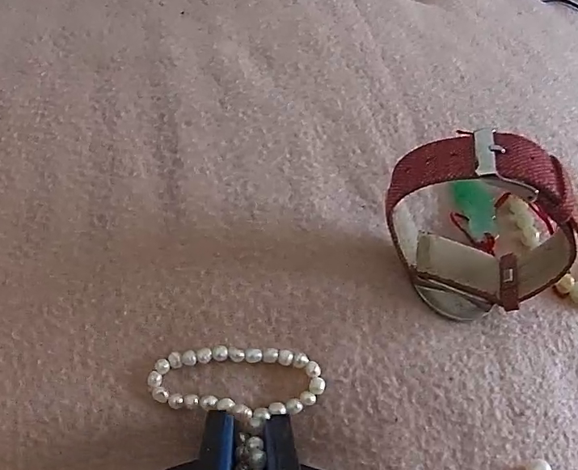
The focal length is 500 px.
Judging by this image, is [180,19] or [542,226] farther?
[180,19]

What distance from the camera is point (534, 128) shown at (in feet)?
0.713

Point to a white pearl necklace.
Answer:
(235, 358)

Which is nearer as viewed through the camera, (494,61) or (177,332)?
(177,332)

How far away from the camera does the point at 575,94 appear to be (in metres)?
0.252

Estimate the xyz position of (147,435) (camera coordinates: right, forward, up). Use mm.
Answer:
(-35, 112, -49)

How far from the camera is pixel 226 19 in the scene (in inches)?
8.39

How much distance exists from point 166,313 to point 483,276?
9.8cm

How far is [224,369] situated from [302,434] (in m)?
0.027

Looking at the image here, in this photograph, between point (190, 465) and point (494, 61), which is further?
point (494, 61)

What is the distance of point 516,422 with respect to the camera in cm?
13.4

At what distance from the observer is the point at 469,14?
273 millimetres

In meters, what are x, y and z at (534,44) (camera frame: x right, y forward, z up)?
(0.158, 0.276, 0.126)

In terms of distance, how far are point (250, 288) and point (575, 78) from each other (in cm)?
25.7

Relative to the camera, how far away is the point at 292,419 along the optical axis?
0.122 m

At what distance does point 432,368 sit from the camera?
13.8 cm

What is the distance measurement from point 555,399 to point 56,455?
5.93 inches

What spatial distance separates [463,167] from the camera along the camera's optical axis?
12.1 cm
